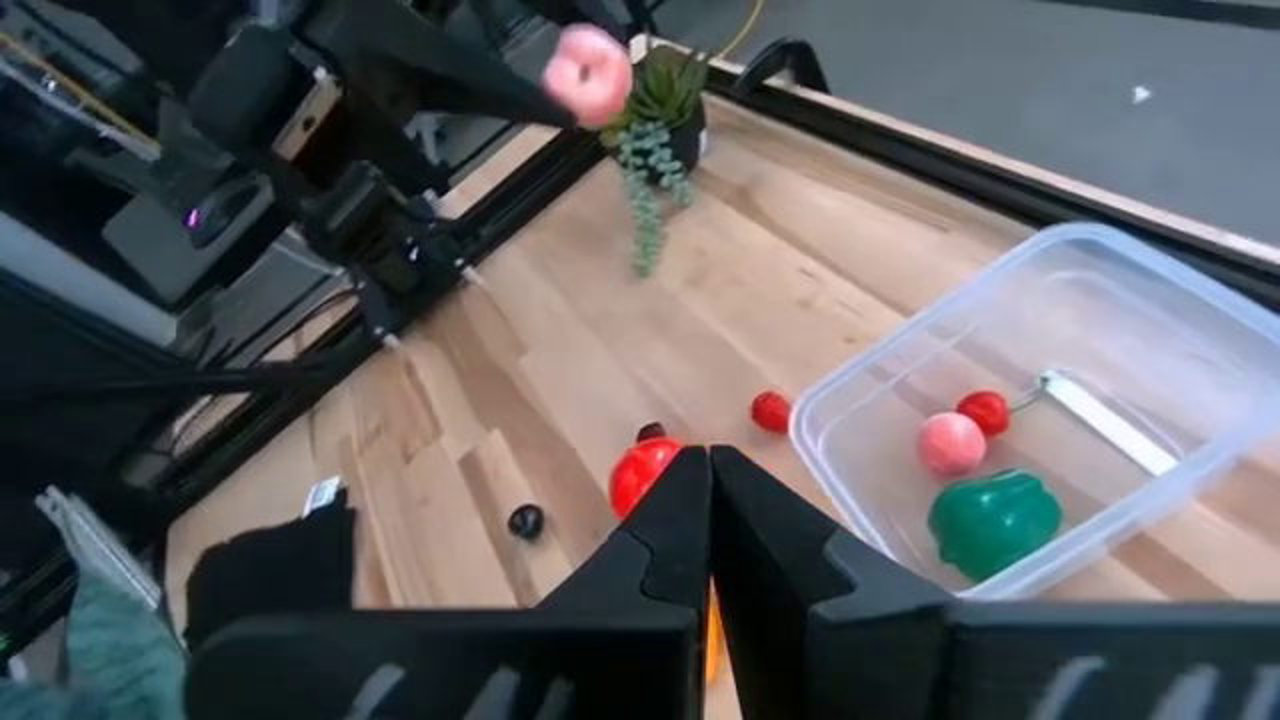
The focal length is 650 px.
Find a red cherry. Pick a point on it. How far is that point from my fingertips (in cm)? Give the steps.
Where the fingertips would meet: pixel (716, 470), depth ≈ 10.9 cm
Red cherry: pixel (985, 407), depth ≈ 33.4 cm
Forward = object depth − fingertip depth = 33.4 − 10.9 = 22.5 cm
Right of the fingertips ≈ 16.1 cm
Down from the fingertips ≈ 0.6 cm
Straight-line distance = √(forward² + right² + down²) = √(22.5² + 16.1² + 0.6²) = 27.7 cm
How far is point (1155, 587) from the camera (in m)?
0.279
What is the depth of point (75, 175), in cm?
296.1
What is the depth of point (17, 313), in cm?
246.5
